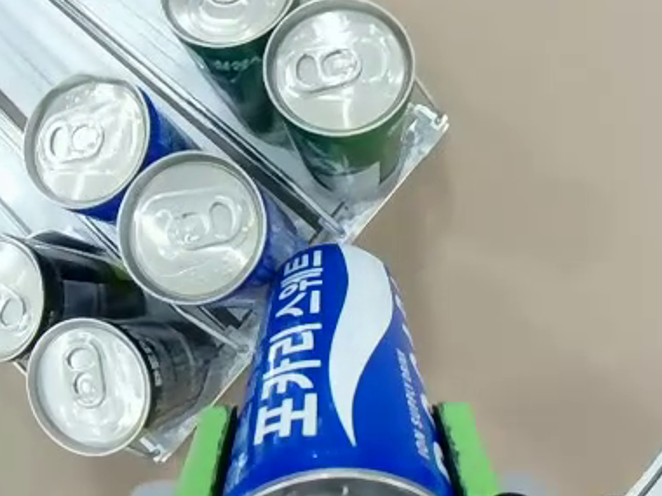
Q1. For this photo, is the surface at <605, 298> or the surface at <396, 394> closer to the camera?
A1. Weighing the surface at <605, 298> against the surface at <396, 394> for camera distance, the nearer is the surface at <396, 394>.

Q2. Which is farther from the spot the photo was taken from, the surface at <401, 4> or the blue can at <333, 425>?
A2. Between the surface at <401, 4> and the blue can at <333, 425>, the one lying at greater depth is the surface at <401, 4>.

Q3. What is the distance between the camera and the surface at <70, 369> (centimetres)?
A3. The surface at <70, 369> has a depth from the camera of 22.0cm.

Q4. how far away is the surface at <185, 72> from the camera in this shot
I need it in centimetres.
A4. The camera sees the surface at <185, 72> at a depth of 35.4cm.

Q5. Estimate the true distance between the blue can at <333, 425> and the surface at <605, 298>. I need it in centimetres.
A5. The distance from the blue can at <333, 425> to the surface at <605, 298> is 26.8cm.

Q6. What's the as-the-crow-flies distance from the surface at <185, 72> to the surface at <70, 369> (centimetres)?
A6. A straight line from the surface at <185, 72> to the surface at <70, 369> would be 20.2cm long.

